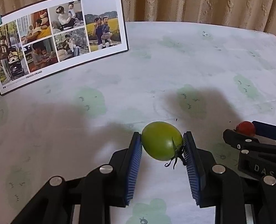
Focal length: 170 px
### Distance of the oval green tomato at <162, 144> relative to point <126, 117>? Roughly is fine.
~0.13 metres

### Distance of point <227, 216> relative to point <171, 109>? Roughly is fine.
~0.20 metres

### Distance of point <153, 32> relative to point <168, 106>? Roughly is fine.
~0.23 metres

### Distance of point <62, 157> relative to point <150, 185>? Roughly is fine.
~0.11 metres

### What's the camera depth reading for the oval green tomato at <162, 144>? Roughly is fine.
It's about 0.11 metres away.

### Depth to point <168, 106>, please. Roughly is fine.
It's 0.25 metres away.

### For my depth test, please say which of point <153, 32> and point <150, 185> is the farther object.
Point <153, 32> is further.

